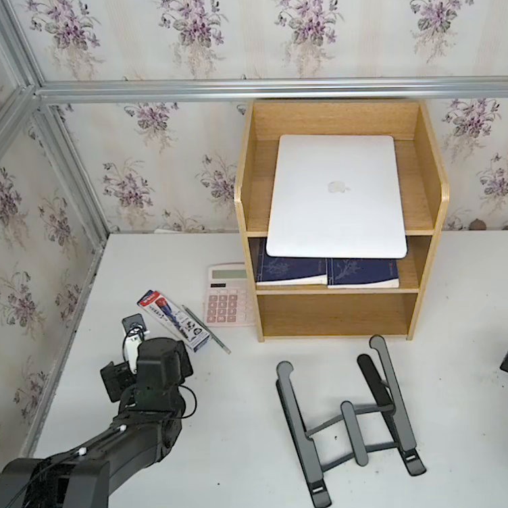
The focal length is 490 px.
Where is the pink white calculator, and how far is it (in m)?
(227, 295), 1.081 m
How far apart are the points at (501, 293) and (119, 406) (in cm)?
82.1
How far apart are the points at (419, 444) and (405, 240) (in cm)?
39.0
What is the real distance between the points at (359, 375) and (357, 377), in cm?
0.9
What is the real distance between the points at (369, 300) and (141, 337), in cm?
49.1
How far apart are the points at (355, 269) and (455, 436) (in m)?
0.354
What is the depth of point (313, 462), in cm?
83.8
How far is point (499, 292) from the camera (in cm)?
111.4
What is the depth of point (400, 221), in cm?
78.0
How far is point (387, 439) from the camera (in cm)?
89.8
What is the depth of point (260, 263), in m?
0.930
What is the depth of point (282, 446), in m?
0.879
